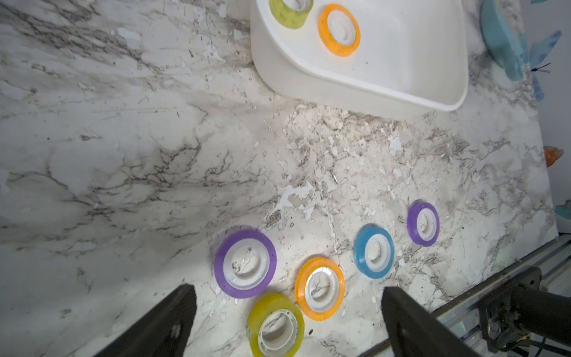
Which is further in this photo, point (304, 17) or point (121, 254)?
point (304, 17)

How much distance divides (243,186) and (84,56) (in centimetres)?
14.6

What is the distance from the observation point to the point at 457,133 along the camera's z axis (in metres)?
0.32

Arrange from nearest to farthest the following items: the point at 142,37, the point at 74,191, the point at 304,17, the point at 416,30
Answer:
the point at 74,191 < the point at 142,37 < the point at 304,17 < the point at 416,30

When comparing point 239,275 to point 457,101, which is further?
point 457,101

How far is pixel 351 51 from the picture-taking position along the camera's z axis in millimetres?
233

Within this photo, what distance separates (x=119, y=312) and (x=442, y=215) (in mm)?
377

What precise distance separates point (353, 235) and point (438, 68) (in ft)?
0.69

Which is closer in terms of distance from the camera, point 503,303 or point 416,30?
point 416,30

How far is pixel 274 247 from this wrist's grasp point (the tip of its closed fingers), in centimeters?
8.8

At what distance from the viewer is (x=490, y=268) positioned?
325 millimetres

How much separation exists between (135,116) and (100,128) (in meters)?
0.02

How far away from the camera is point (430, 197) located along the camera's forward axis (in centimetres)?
28.5

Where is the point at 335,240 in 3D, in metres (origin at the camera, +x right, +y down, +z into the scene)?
(0.051, 0.059, 0.217)

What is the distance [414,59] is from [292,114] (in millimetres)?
191

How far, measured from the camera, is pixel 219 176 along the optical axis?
17.7cm

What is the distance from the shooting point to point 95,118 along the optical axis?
146 mm

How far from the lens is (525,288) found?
0.32 metres

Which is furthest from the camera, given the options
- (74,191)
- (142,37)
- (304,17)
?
(304,17)

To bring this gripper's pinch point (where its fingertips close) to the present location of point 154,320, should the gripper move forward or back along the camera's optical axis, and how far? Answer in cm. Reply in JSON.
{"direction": "back", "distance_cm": 2.3}

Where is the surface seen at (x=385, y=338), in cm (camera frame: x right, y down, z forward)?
(11.3, 16.9, 23.1)

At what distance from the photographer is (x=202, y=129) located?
17.4 cm

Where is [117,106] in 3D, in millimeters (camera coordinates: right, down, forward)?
(-130, -54, 152)

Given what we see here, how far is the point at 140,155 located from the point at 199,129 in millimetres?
48

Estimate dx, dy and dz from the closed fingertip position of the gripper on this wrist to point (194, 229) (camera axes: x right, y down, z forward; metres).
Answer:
(-0.078, -0.014, 0.071)

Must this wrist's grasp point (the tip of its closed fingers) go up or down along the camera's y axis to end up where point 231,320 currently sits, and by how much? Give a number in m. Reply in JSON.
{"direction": "down", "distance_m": 0.060}

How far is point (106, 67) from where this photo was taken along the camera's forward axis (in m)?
0.15
